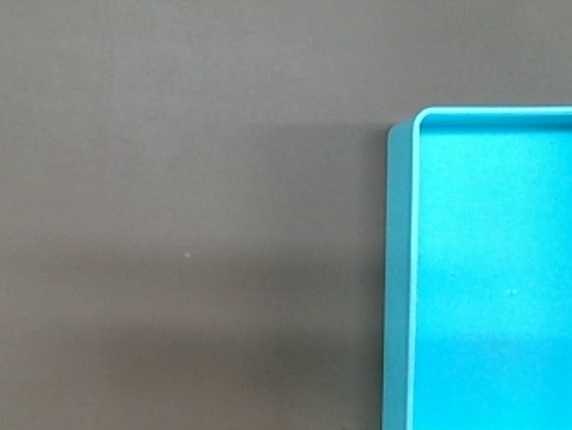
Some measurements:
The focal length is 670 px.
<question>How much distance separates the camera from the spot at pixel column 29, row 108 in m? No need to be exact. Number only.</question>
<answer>0.55</answer>
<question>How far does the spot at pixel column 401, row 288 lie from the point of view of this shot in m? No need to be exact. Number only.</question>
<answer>0.53</answer>
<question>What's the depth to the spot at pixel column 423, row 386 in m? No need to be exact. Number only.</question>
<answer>0.61</answer>
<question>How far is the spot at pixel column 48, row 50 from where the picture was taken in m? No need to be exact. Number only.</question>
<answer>0.55</answer>
